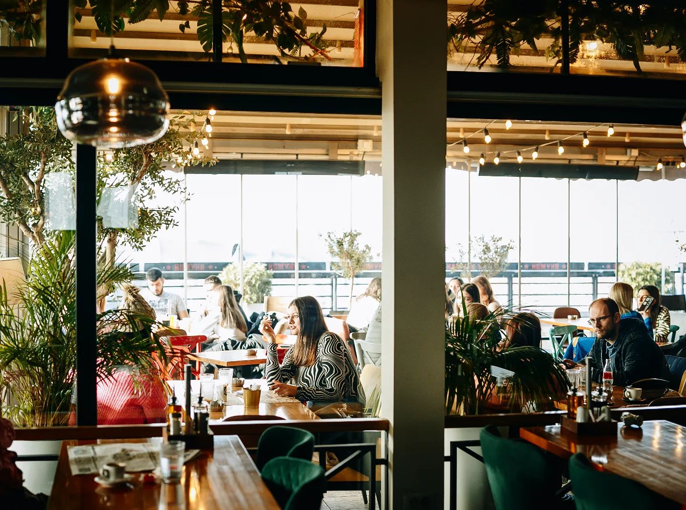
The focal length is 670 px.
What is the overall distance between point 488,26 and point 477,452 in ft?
8.15

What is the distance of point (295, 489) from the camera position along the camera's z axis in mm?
2496

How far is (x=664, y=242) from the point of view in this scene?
38.2ft

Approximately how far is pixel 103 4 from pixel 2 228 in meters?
1.70

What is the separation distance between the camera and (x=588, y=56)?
404cm

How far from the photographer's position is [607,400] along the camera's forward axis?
3982 mm

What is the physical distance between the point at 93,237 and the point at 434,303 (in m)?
1.83

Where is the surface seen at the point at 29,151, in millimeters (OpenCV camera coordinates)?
(-1923, -632, 4086)

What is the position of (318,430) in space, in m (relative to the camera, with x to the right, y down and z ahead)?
(-0.13, 0.93, 3.52)

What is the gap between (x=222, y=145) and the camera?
5.71m

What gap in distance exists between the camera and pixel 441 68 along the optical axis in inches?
141

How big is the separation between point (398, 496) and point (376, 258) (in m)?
1.74

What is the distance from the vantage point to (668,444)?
3.09 m

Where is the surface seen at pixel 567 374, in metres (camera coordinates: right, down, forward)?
(1.39, 0.74, 4.12)

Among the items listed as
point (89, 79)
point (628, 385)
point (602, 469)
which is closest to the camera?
point (89, 79)

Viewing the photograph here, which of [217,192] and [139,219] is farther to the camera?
[217,192]

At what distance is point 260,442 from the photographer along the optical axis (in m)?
3.10

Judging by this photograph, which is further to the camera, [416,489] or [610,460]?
[416,489]

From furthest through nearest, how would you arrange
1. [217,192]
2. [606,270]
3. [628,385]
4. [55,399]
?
1. [606,270]
2. [217,192]
3. [628,385]
4. [55,399]

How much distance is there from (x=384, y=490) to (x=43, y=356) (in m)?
1.96

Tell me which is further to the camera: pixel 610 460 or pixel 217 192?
pixel 217 192

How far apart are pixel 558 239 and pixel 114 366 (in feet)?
32.3

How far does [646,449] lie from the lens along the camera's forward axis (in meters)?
3.01
